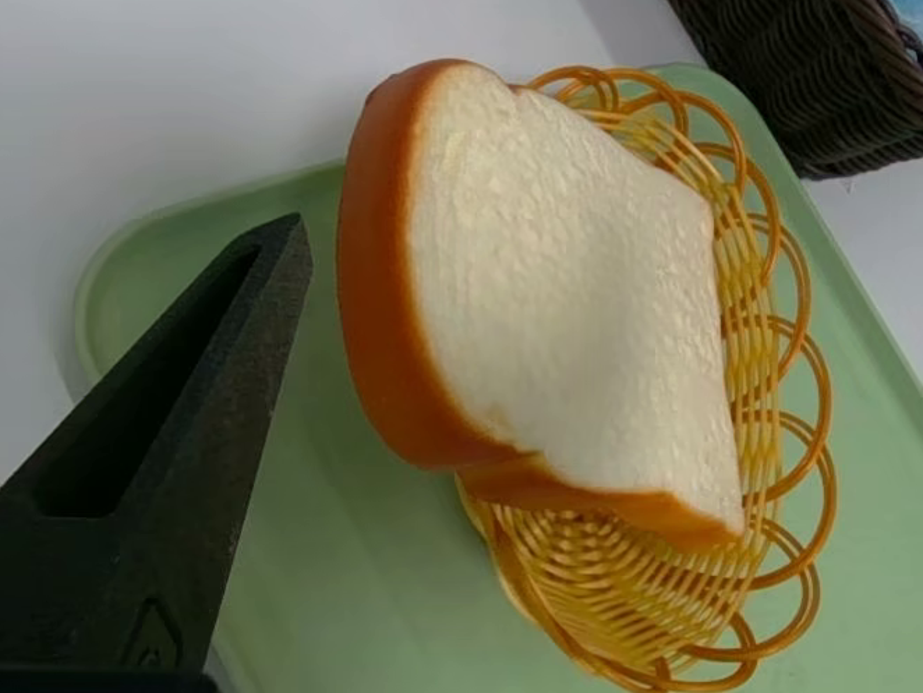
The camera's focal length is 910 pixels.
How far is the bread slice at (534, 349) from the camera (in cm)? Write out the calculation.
Actual size ≈ 10.0 cm
Opposite edges: (507, 85), (551, 508)
Size in pixels = √((551 − 507)² + (508 − 85)²) = 425 px
Depth = focal length × actual size / size in pixels = 910 × 10.0 / 425 = 21.4 cm
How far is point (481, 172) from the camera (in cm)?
20.5
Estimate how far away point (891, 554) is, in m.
0.333
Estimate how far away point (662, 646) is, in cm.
23.3
